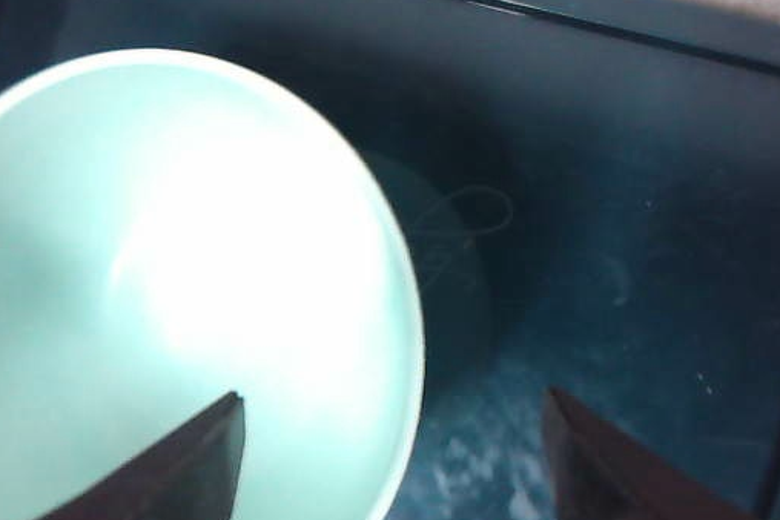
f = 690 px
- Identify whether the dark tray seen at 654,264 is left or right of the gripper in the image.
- Right.
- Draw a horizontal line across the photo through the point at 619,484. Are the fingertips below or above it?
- Above.
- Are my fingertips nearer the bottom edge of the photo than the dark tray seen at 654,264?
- Yes.
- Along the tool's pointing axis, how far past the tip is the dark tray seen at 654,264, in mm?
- Approx. 54 mm.
